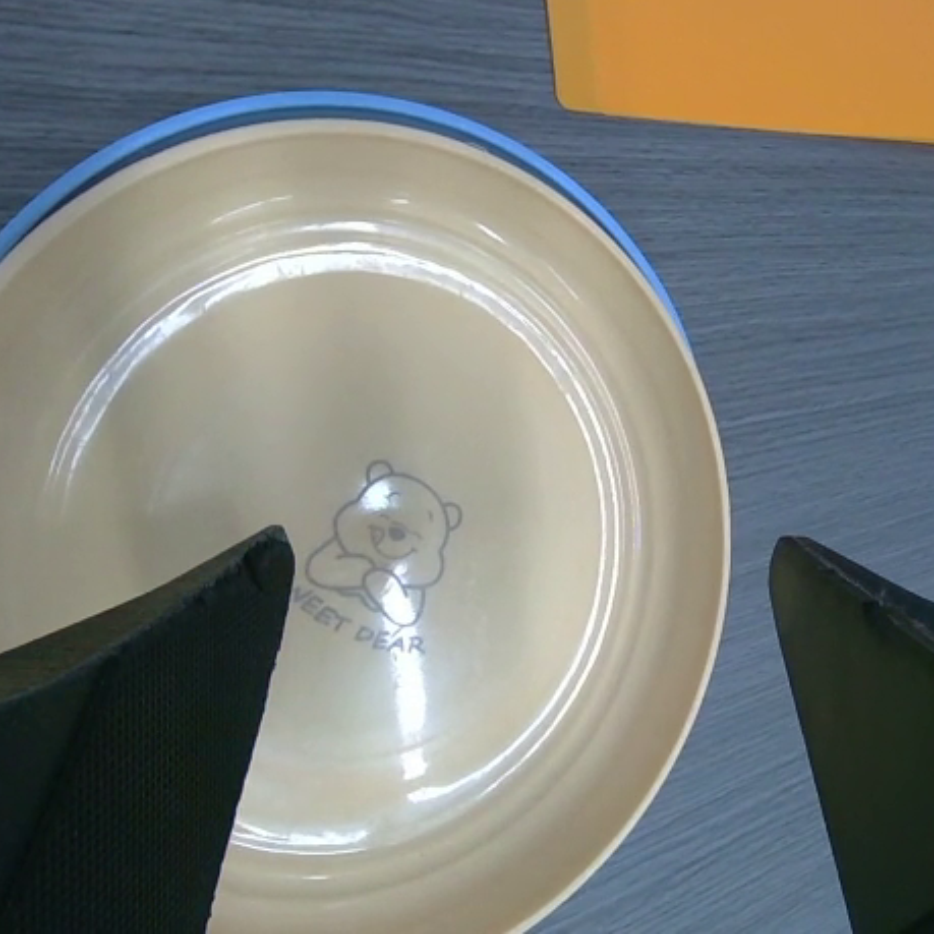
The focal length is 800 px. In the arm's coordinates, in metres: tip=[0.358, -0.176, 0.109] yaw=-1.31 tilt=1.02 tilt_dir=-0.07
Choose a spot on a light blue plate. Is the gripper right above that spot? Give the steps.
Light blue plate: pixel (340, 106)
Spot straight below the gripper: (417, 533)
Offset right in the image ~ -0.028 m
Offset up in the image ~ 0.097 m
Image right, in the arm's axes = (cos(yaw), sin(yaw)) = (cos(-1.31), sin(-1.31)) = (0.258, -0.966)
Image up, in the arm's axes = (-sin(yaw), cos(yaw)) = (0.966, 0.258)
Move = offset right * image right + offset up * image up = -0.028 * (0.258, -0.966) + 0.097 * (0.966, 0.258) = (0.086, 0.052) m
Goal = tip + move = (0.358, -0.176) + (0.086, 0.052) = (0.444, -0.124) m
Distance to move = sqrt(0.086**2 + 0.052**2) = 0.100 m
Lined up (within 0.02 m)? 0.100 >= 0.02, so no
